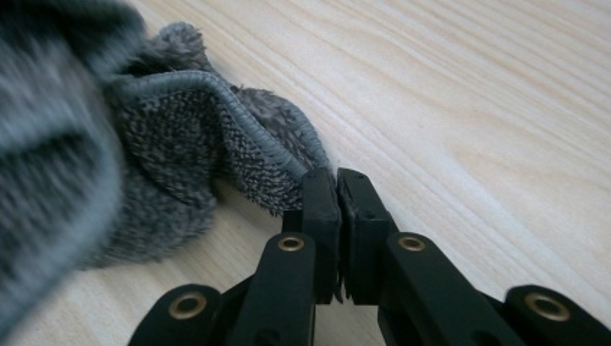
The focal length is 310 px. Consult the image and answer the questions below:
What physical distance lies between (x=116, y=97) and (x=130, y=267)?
0.054m

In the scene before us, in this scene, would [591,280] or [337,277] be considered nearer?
[337,277]

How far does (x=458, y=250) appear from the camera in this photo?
108 millimetres

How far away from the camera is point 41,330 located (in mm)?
101

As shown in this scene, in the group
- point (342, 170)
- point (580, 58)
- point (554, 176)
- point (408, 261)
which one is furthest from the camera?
point (580, 58)

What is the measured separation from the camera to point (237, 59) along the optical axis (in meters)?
0.142

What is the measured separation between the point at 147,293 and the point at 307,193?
0.068 metres

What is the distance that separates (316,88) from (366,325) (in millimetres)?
93

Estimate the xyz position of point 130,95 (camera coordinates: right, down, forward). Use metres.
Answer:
(-0.047, -0.021, 0.084)

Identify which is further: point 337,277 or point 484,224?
point 484,224

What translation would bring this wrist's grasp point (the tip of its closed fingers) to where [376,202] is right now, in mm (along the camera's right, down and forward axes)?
(9, 1, -33)

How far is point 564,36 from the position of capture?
14.5 centimetres

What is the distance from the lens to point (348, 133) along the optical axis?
12.7 cm

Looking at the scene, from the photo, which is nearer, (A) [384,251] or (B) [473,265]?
(A) [384,251]

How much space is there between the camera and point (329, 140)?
12.6 centimetres

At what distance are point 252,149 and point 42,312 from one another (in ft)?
0.295

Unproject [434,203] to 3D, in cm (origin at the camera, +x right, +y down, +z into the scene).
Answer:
(4.8, 1.2, 11.5)

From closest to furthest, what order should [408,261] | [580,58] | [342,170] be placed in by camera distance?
[408,261] < [342,170] < [580,58]

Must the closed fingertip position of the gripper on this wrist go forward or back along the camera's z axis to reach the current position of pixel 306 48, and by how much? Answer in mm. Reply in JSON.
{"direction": "forward", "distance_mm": 32}

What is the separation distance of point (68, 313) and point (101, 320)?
0.46 inches

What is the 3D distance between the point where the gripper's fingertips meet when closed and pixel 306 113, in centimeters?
3.7

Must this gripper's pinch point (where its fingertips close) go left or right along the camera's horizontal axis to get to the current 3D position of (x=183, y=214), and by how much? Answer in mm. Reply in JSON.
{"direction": "left", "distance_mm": 45}

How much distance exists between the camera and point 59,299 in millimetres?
104

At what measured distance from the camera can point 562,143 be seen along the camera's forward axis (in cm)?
12.4

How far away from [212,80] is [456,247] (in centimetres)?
9.6

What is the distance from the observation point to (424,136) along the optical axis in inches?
4.95

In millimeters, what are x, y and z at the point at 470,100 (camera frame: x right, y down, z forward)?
(70, -31, 132)
